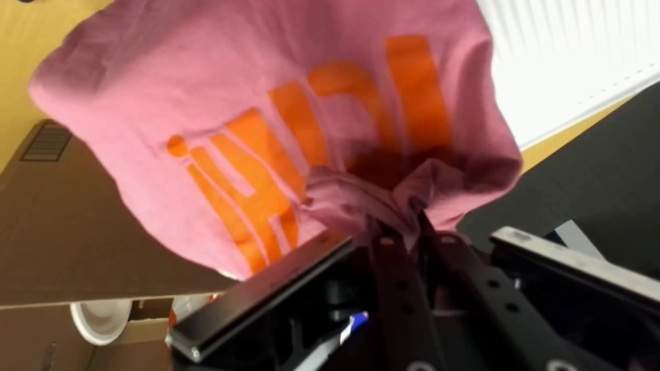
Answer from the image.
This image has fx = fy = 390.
Could you check which is nearer to the camera, the yellow table near (37,35) or the pink cloth near (123,110)? Answer in a sentence.
Comparing the yellow table near (37,35) and the pink cloth near (123,110), the smaller distance from the camera belongs to the pink cloth.
30 centimetres — is the ribbed white basket near (575,57) closer than that to the camera? (Y/N)
Y
Depth-wise, the cardboard box near (69,238) or the surface at (159,190): which comes first? Answer in a sentence.
Comparing the cardboard box near (69,238) with the surface at (159,190), the nearer to the camera is the surface at (159,190).
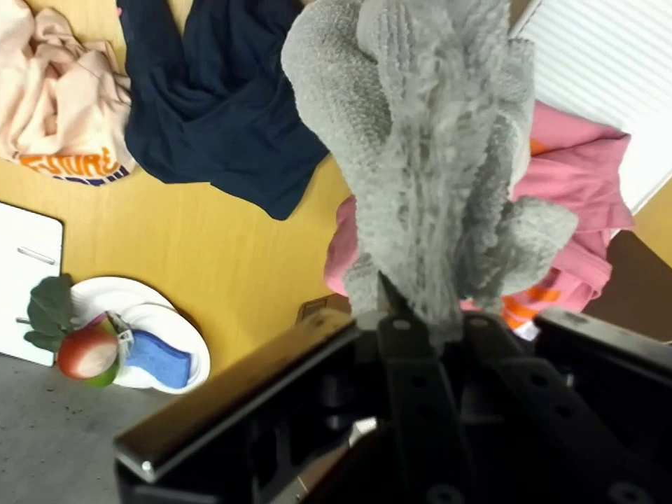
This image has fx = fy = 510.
Could you check which is nearer to the camera, the surface at (668,108) or the surface at (72,155)? Answer in a sentence.
Comparing the surface at (668,108) and the surface at (72,155), the smaller distance from the camera belongs to the surface at (668,108).
50 centimetres — is the peach garment near (66,112) closer than that to the camera? (Y/N)
N
Depth-wise, the surface at (421,370) or the surface at (187,58): which comes first? Answer in a sentence.
Comparing the surface at (421,370) with the surface at (187,58), the nearer to the camera is the surface at (421,370).
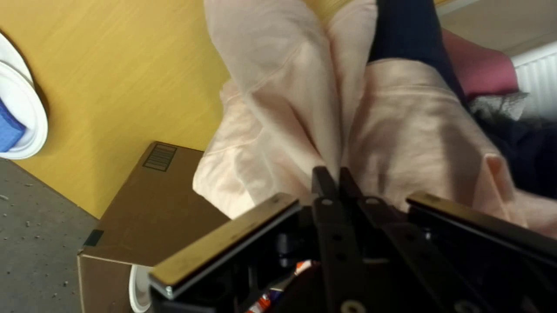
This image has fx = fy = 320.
Could you check which is nearer to the camera, the surface at (397,235) or the surface at (66,120)? Answer in a sentence.
Comparing the surface at (397,235) and the surface at (66,120), the smaller distance from the camera belongs to the surface at (397,235).
20 centimetres — is the surface at (160,185) closer than that to the camera? (Y/N)
N
Depth-wise, the surface at (102,229) or the surface at (174,49): which comes first? Answer in a sentence.
Comparing the surface at (102,229) with the surface at (174,49), the nearer to the camera is the surface at (102,229).
